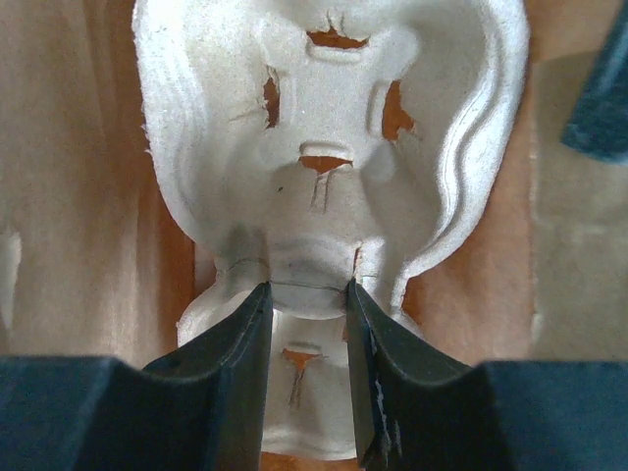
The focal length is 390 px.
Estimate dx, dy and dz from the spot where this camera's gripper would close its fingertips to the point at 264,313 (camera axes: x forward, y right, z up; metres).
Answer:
(-0.034, -0.014, -0.003)

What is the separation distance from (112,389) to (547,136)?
4.33 inches

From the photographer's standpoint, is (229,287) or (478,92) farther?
(229,287)

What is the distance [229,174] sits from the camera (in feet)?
0.446

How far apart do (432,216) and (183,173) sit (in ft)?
0.265

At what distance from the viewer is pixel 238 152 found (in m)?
0.137

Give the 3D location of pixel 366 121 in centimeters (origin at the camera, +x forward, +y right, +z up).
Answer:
(14.1, 1.9, 4.3)

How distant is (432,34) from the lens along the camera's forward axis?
0.358 feet

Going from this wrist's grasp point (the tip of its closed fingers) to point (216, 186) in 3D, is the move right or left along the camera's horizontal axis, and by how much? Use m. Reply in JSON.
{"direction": "left", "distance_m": 0.032}

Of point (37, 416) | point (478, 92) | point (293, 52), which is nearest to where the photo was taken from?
point (37, 416)

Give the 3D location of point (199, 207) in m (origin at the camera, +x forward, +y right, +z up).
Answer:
(0.130, -0.039, 0.011)

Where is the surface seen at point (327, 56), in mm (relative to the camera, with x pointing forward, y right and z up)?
(126, 4, 60)

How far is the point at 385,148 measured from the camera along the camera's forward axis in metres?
0.142

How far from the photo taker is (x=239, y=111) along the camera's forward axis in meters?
0.128

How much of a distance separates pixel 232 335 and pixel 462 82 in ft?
0.297

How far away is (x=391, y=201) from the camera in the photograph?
0.138 m

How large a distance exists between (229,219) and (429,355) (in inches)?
3.36

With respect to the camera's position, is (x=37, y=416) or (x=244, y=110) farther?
(x=244, y=110)

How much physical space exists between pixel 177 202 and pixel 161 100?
32 mm

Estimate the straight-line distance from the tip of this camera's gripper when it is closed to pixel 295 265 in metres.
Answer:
0.018

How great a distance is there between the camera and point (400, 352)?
0.079 meters

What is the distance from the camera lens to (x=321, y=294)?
137 millimetres

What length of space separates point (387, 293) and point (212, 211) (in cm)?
6.9

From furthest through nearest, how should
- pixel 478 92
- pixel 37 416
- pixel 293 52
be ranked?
pixel 293 52, pixel 478 92, pixel 37 416

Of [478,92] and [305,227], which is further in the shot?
[305,227]

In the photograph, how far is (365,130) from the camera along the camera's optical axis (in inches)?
5.61
